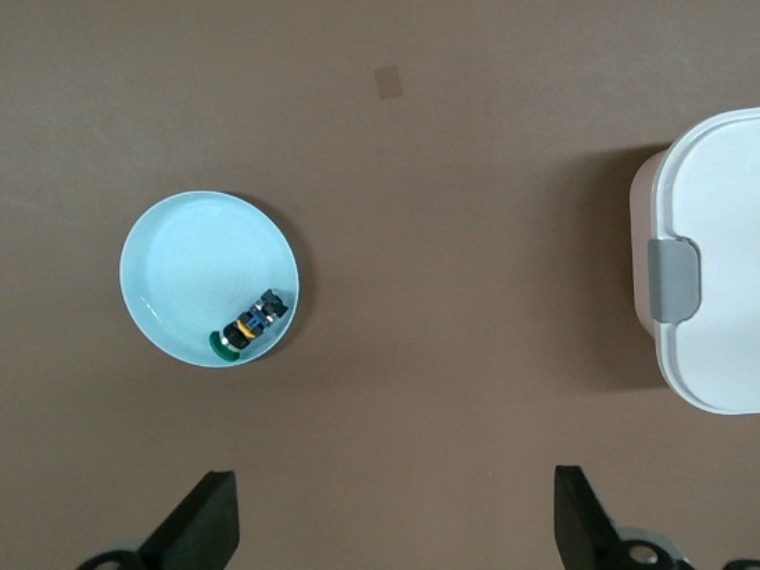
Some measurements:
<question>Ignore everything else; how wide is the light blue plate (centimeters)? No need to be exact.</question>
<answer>Approx. 19 centimeters.</answer>
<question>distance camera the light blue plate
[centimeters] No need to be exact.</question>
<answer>Approx. 56 centimeters.</answer>
